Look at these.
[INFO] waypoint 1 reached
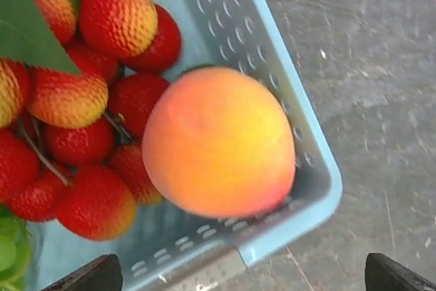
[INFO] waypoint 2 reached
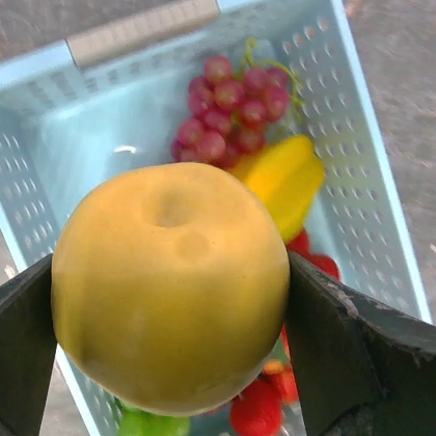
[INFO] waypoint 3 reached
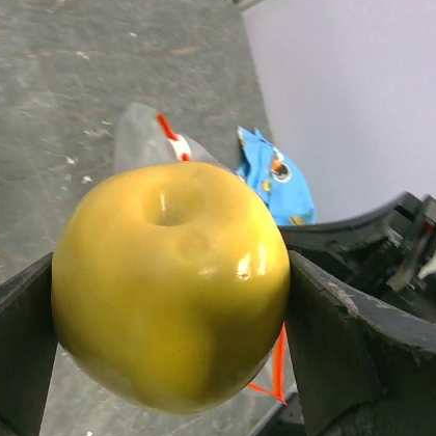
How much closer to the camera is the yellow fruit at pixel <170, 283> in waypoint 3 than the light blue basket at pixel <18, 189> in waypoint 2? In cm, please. 14.1
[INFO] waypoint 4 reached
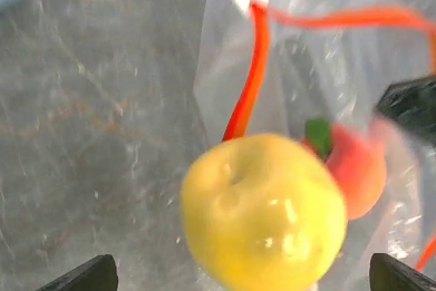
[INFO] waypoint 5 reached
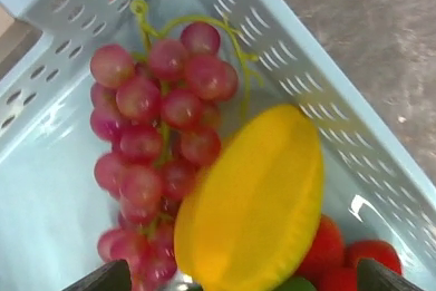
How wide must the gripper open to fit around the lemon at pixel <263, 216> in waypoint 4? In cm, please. 7.3
